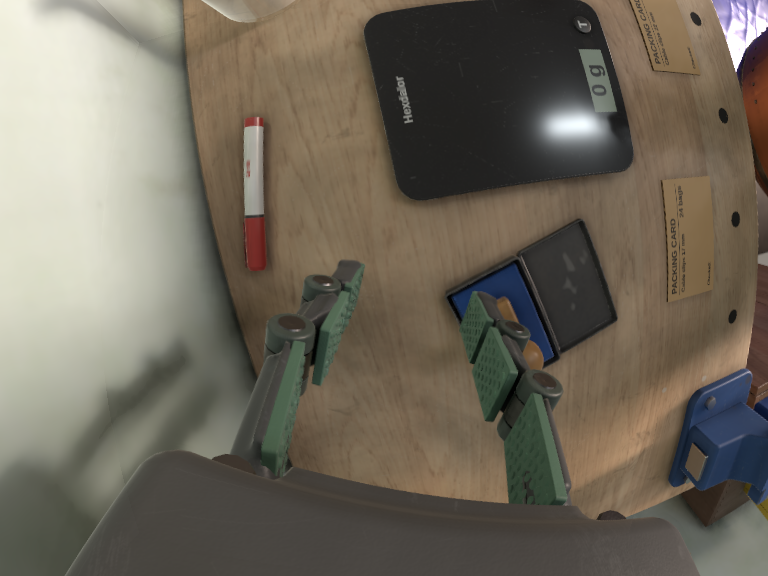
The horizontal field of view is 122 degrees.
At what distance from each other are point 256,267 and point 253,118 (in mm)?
130

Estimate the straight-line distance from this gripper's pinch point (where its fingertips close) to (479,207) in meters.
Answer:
0.16

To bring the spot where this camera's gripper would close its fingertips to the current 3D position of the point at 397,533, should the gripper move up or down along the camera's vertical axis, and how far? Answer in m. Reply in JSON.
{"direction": "down", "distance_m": 0.018}

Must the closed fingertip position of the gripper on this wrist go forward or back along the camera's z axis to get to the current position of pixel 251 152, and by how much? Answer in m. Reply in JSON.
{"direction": "forward", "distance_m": 0.110}

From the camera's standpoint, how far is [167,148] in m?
0.25

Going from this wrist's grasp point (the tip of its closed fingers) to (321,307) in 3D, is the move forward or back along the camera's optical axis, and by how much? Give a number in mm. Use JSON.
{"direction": "back", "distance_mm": 40}

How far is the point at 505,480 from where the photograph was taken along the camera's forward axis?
36.4 cm

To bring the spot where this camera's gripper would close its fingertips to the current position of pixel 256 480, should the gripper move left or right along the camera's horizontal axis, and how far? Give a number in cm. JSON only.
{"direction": "left", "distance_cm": 3.1}

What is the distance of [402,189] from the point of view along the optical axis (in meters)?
0.28

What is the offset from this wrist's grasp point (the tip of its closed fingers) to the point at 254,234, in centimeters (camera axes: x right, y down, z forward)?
(-12.5, -5.9, 12.6)

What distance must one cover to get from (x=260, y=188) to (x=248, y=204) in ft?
0.06

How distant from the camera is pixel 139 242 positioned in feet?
0.70

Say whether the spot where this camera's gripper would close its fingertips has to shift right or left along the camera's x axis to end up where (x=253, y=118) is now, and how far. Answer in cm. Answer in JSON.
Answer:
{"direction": "left", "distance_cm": 12.5}

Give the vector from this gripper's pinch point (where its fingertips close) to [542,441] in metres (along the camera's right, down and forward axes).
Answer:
(0.029, 0.029, -0.084)

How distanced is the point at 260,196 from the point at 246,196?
1.2cm

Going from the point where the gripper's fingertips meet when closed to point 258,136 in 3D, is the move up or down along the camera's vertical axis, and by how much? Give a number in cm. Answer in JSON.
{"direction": "up", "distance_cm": 14.2}

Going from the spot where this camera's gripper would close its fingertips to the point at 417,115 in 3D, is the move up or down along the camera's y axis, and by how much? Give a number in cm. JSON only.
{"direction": "up", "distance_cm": 14.9}

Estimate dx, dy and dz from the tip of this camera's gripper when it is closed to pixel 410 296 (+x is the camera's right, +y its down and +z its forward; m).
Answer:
(0.009, -0.005, 0.149)

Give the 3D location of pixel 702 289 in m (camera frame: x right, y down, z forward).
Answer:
(0.353, 0.002, 0.292)

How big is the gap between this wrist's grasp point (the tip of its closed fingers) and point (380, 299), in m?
0.15
